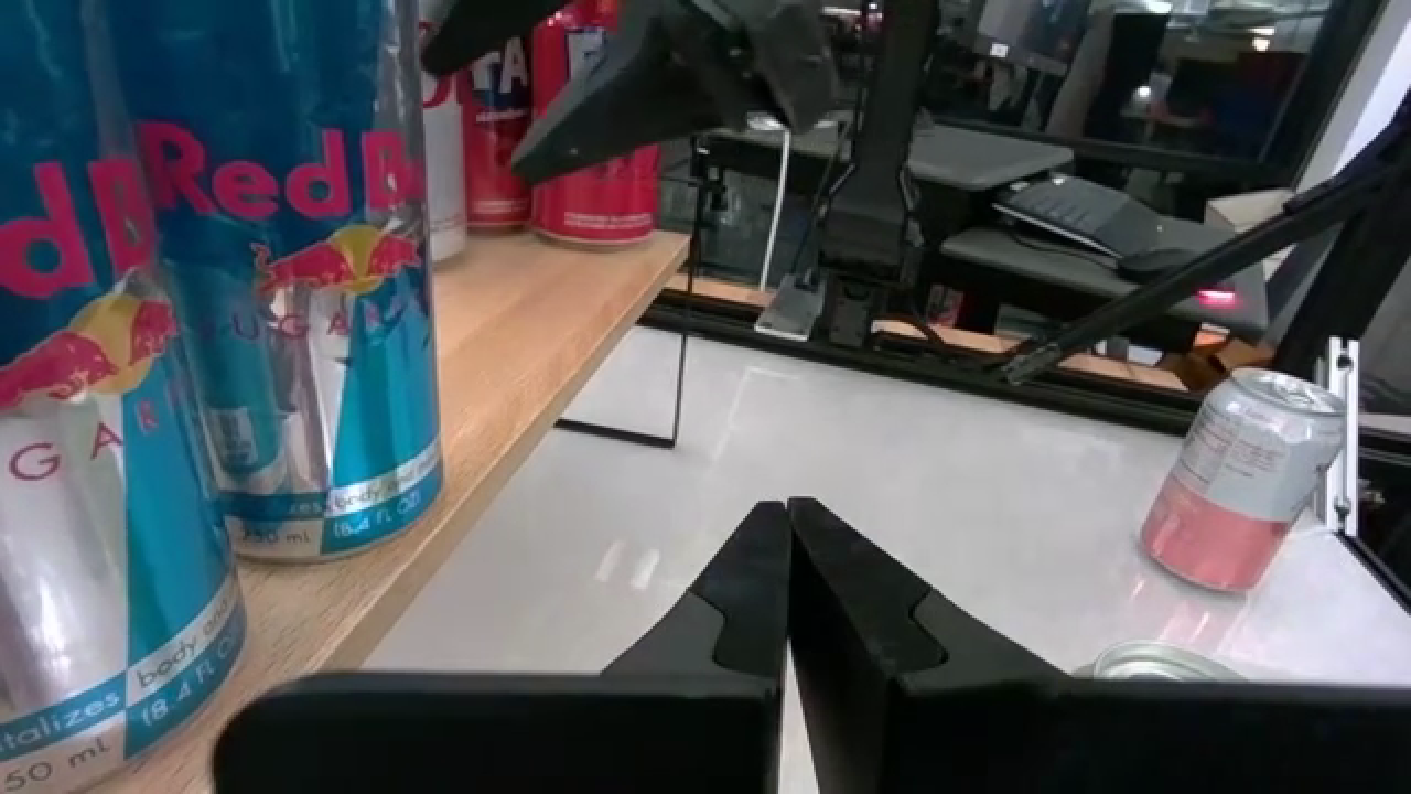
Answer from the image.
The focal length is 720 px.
Does nudging the red can @ <596, 208> on its right side, as the camera sees it, move it farther or closer, relative to the Diet Coke can @ <1262, 448>?
Answer:
Farther.
For a person facing the camera, which one is on their right, the red can @ <596, 208> or the Diet Coke can @ <1262, 448>?
Answer:
The red can.
